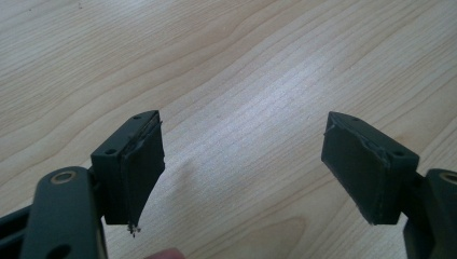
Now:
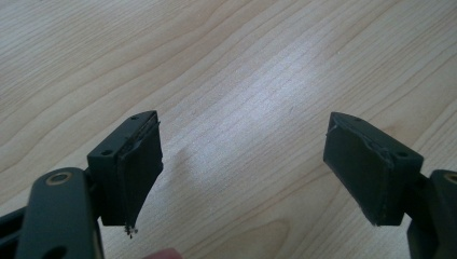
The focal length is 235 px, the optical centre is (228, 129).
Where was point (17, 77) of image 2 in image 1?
[57, 76]
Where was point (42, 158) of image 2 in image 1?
[78, 151]
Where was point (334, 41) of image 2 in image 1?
[348, 57]
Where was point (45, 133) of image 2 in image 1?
[81, 128]
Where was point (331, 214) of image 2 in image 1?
[344, 214]
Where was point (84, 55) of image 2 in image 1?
[118, 59]
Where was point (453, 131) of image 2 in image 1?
[456, 143]
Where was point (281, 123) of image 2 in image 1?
[299, 129]
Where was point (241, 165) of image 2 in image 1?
[262, 166]
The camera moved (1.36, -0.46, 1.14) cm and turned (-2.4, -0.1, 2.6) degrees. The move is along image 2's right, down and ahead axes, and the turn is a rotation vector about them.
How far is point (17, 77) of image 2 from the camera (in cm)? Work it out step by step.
Same point in image 1: (57, 76)
Lens distortion: small
With the camera's turn undone = (57, 76) rotated by (2.4, 0.1, -2.6) degrees = (54, 74)
Disparity in x = 54 - 17 = 37 px
Pixels from centre = 54 - 228 = -174 px
Depth = (focal length × move right - pixels from centre × move ahead) / disparity = (235 × 1.36 - (-174) × 1.14) / 37 = (319.6 - (-198.36)) / 37 = 517.96 / 37 = 14.0 cm
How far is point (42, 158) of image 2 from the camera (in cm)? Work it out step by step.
Same point in image 1: (78, 151)
Lens distortion: small
With the camera's turn undone = (78, 151) rotated by (2.4, 0.1, -2.6) degrees = (80, 148)
Disparity in x = 80 - 42 = 38 px
Pixels from centre = 80 - 228 = -148 px
Depth = (focal length × move right - pixels from centre × move ahead) / disparity = (235 × 1.36 - (-148) × 1.14) / 38 = (319.6 - (-168.72)) / 38 = 488.32 / 38 = 12.9 cm
